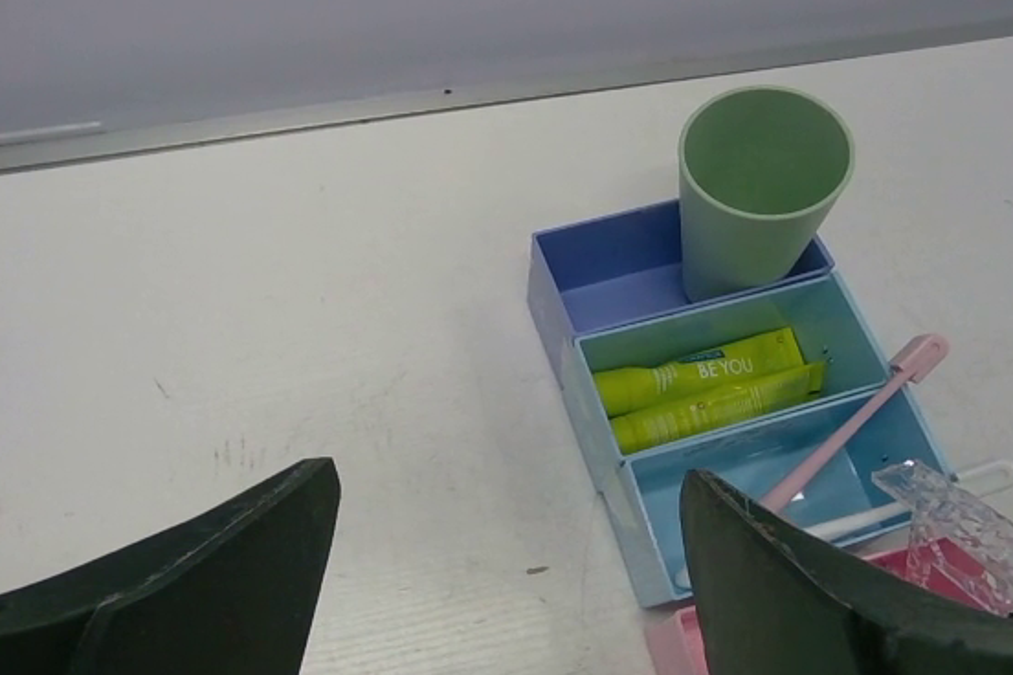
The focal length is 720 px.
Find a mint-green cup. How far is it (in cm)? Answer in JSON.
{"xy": [764, 151], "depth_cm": 41.1}
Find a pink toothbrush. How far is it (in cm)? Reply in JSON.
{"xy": [914, 362], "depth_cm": 38.8}
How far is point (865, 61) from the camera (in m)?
0.61
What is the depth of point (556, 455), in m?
0.45
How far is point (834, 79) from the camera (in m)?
0.60
